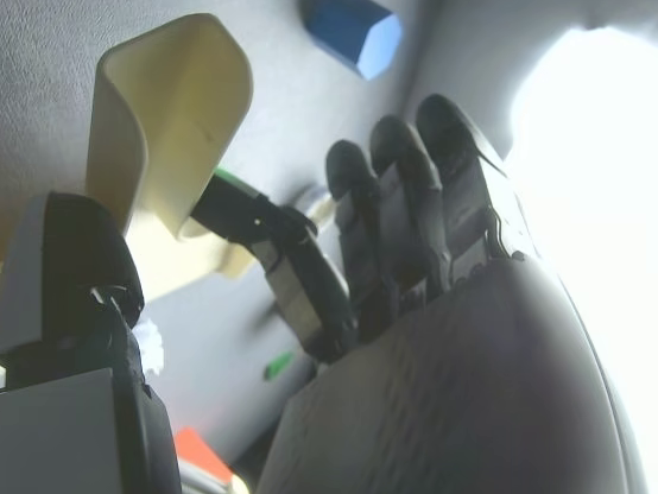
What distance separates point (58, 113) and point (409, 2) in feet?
0.71

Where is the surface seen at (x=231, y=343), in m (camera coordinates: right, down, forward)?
(-0.096, 0.096, 0.391)

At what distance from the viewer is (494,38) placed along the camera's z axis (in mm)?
264

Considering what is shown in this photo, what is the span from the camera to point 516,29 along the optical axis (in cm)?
24.9

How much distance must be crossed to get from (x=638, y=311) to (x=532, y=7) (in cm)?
24.0

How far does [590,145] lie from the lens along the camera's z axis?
246 mm

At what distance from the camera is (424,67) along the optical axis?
32.4cm

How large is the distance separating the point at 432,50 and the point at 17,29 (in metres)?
0.27

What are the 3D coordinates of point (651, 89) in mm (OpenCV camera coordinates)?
(177, -87, 201)

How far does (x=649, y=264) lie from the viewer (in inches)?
10.27

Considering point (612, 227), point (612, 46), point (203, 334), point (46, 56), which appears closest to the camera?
point (46, 56)

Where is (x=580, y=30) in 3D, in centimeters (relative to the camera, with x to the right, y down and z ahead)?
(14.4, -12.5, 21.7)

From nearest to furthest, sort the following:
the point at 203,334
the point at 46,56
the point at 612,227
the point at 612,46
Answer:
the point at 46,56
the point at 612,46
the point at 612,227
the point at 203,334

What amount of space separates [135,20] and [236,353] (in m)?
0.33

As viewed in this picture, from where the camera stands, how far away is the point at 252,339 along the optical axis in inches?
16.66

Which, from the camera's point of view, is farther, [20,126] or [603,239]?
[603,239]

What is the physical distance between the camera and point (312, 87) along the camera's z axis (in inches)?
9.50

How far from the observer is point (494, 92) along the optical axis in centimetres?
28.3

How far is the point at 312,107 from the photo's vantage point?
10.01 inches

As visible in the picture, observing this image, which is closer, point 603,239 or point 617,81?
point 617,81

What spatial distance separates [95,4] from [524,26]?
0.23 m

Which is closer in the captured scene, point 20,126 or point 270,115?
point 20,126

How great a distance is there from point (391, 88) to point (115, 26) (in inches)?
8.52
